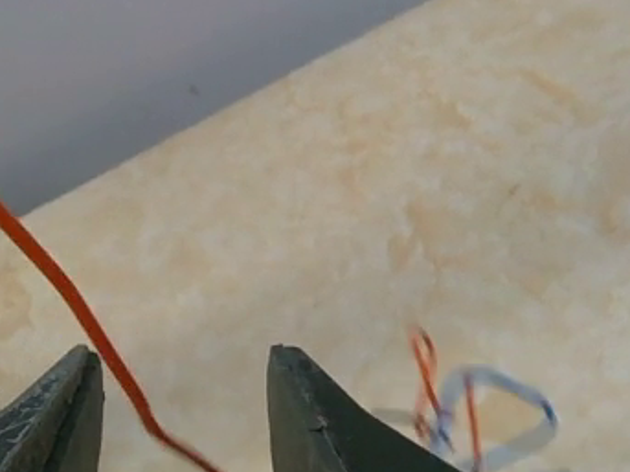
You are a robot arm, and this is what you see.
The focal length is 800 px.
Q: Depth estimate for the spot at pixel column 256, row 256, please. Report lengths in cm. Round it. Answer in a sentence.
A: Seen from the camera, the spot at pixel column 256, row 256 lies at a depth of 45 centimetres.
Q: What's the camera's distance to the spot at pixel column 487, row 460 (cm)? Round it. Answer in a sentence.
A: The z-distance from the camera to the spot at pixel column 487, row 460 is 32 centimetres.
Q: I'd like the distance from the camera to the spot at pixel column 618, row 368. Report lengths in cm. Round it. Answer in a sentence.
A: The depth of the spot at pixel column 618, row 368 is 34 centimetres.
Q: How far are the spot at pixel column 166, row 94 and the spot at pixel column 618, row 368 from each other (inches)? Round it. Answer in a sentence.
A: The spot at pixel column 166, row 94 and the spot at pixel column 618, row 368 are 15 inches apart.
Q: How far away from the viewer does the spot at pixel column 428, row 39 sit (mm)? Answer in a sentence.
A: The estimated depth of the spot at pixel column 428, row 39 from the camera is 553 millimetres.
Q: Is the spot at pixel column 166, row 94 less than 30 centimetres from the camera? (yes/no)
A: no
